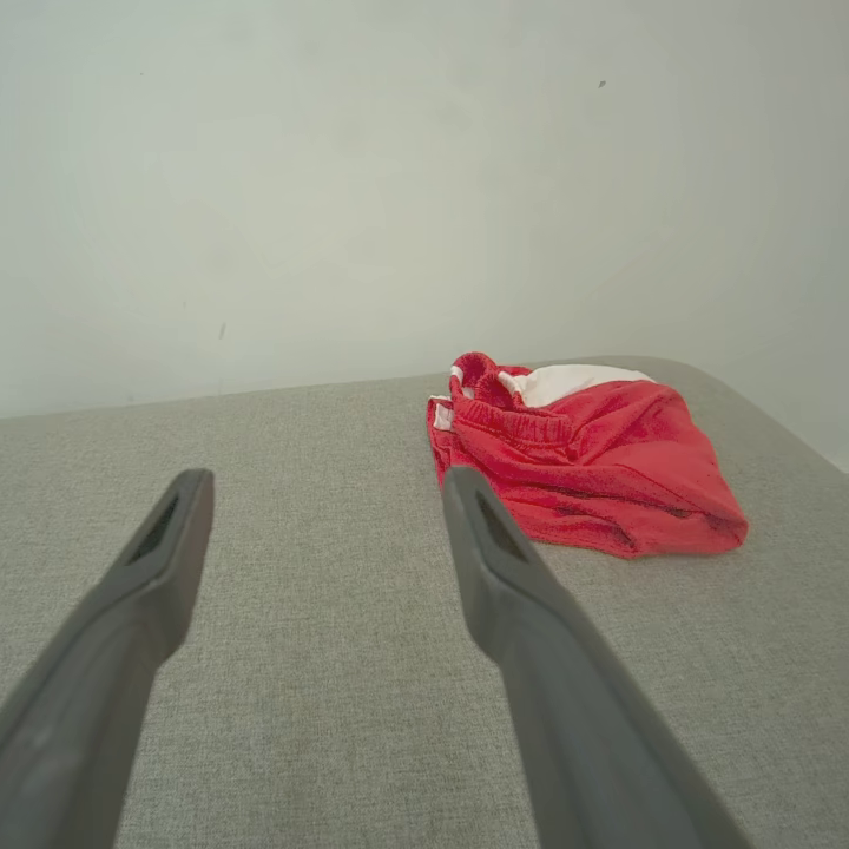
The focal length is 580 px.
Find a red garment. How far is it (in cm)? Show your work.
Location: (597, 461)
Opposite edges: (430, 436), (724, 483)
Span in pixels = √((724 - 430)² + (483 - 436)²) = 298 px
Real span ≈ 16.2 cm
Depth = focal length × real span / span in pixels = 580 × 16.2 / 298 = 31.5 cm
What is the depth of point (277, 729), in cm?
22.8
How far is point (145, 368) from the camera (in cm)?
62.3
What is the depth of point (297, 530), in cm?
31.7
